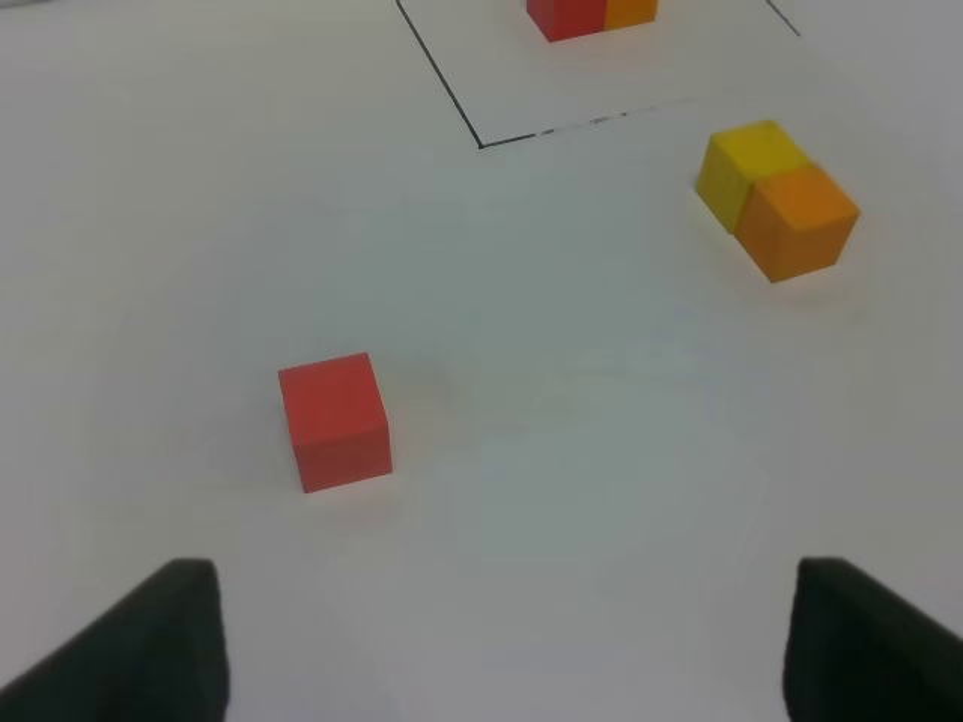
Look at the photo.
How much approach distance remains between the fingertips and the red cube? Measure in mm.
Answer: About 238 mm
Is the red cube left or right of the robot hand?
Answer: Left
